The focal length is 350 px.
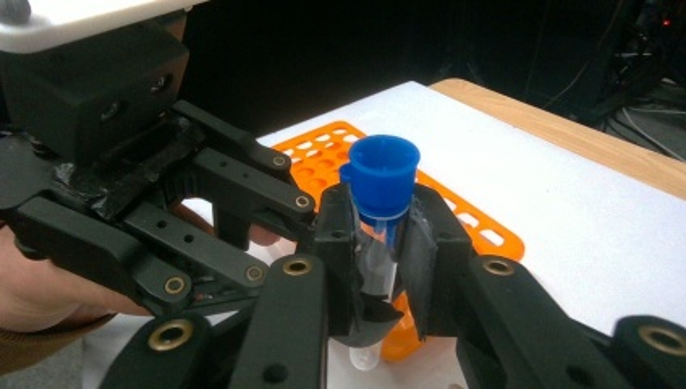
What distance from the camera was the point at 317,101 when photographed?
1.216 metres

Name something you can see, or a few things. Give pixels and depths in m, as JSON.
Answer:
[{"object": "blue cap", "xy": [384, 172], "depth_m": 0.069}]

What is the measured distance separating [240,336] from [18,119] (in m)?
0.089

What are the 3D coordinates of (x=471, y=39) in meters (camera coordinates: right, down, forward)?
(0.521, -0.619, 1.408)

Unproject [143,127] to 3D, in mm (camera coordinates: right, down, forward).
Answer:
(-72, -24, 126)

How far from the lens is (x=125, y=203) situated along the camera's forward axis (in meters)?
0.109

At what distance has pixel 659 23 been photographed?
1.518m

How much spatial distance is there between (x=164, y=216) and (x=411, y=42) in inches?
57.30

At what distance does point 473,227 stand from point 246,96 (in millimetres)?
920

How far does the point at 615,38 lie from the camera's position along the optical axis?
1.199m

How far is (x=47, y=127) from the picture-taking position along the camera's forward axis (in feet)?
0.316

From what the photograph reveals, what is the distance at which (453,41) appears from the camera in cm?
143.7

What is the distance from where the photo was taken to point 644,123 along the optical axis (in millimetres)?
1492

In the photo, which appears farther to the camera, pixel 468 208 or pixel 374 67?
pixel 374 67

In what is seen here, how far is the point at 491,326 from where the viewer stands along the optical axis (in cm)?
5.8

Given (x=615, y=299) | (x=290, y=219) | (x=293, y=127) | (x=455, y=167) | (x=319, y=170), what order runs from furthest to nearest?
(x=293, y=127)
(x=455, y=167)
(x=319, y=170)
(x=615, y=299)
(x=290, y=219)

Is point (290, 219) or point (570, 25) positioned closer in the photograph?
point (290, 219)

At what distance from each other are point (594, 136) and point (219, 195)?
48.2 centimetres
